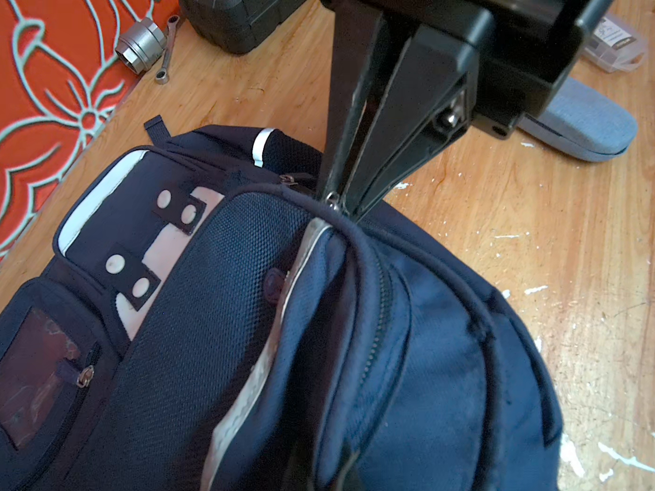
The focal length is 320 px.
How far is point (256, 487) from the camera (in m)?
0.095
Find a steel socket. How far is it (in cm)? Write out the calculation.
Pixel: (140, 45)
Edges: (123, 61), (161, 30)
Size in the image = sqrt((161 - 123)^2 + (61 - 30)^2) = 49 px
Physical size ≈ 6.8 cm
Depth = focal length * physical size / size in the image = 320 * 6.8 / 49 = 44.4 cm
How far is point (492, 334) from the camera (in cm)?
10.4
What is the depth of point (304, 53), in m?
0.433
